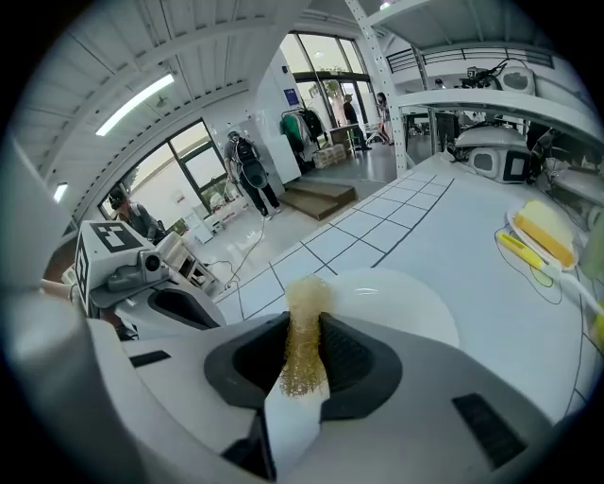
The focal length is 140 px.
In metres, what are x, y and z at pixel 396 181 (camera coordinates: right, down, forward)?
(0.244, -0.166, 0.324)

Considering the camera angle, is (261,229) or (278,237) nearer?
(278,237)

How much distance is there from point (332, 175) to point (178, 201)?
3.181m

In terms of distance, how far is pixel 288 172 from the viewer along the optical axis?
9.756 ft

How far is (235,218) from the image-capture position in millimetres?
3154

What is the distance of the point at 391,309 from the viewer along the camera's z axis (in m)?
0.117

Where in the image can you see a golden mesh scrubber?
(304, 333)

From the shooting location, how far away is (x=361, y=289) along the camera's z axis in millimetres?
144

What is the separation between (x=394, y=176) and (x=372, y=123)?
10.805 feet

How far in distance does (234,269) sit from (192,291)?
1799mm

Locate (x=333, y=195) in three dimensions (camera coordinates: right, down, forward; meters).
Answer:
(0.389, -0.671, 1.875)

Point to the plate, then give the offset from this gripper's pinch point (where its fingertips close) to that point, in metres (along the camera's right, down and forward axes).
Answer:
(402, 301), offset (0.101, 0.002, 0.011)

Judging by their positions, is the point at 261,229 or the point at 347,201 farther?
the point at 261,229

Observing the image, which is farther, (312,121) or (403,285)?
(312,121)

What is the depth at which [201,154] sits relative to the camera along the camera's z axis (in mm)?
2524

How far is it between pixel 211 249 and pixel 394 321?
304.5 cm

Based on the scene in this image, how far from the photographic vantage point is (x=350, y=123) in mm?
3218

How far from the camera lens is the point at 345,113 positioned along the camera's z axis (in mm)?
3126

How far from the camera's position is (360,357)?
0.057 meters
